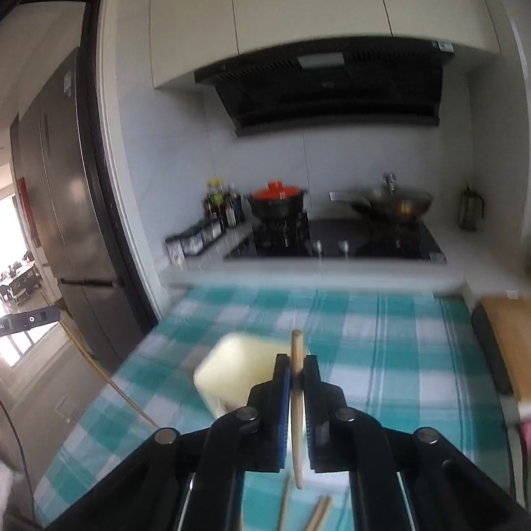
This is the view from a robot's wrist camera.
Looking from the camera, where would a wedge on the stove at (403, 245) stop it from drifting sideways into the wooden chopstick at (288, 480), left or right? left
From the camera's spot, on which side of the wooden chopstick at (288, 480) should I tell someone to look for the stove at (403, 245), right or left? right
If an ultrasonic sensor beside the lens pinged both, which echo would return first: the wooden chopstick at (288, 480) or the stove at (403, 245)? the wooden chopstick
